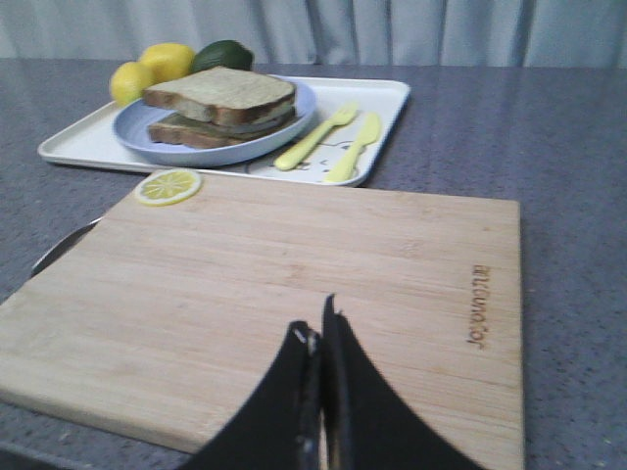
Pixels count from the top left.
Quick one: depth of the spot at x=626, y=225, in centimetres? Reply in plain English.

Close to 37 cm.

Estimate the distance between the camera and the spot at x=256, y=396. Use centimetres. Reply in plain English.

It's about 8 cm away.

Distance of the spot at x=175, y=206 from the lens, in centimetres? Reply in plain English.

The spot at x=175, y=206 sits about 41 cm away.

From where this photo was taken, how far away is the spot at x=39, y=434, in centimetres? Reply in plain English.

Approximately 26 cm.

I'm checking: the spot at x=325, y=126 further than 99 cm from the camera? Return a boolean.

false

